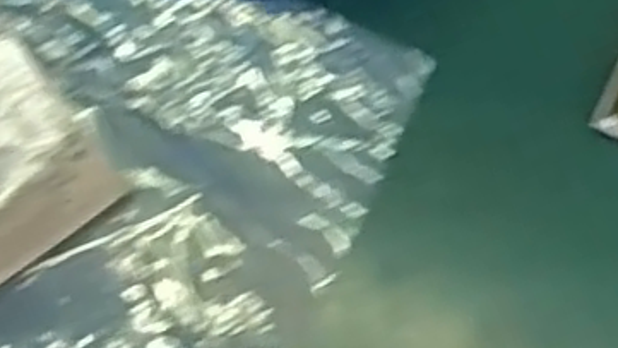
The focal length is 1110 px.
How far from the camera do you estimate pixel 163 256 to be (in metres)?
0.368

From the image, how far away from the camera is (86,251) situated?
1.203 ft

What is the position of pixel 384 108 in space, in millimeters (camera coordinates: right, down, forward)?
(26, -22, 382)

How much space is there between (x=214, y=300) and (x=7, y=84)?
10.3 centimetres

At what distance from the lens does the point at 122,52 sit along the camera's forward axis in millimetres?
384

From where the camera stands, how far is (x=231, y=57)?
386 millimetres

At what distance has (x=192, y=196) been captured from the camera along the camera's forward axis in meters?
0.370

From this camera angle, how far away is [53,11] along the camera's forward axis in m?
0.386

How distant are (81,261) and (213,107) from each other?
6.8cm

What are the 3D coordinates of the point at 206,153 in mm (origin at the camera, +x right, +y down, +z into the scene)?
(-35, -7, 374)

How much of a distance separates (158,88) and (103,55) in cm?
2.2

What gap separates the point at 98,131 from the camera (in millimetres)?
375

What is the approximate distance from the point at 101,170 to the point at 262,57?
0.222 ft

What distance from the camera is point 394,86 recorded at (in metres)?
0.384

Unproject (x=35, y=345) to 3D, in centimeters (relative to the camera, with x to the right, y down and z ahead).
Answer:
(-8.8, 5.5, 35.9)

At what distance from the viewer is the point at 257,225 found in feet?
1.211

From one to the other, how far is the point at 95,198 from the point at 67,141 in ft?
0.076

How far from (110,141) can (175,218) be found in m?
0.035
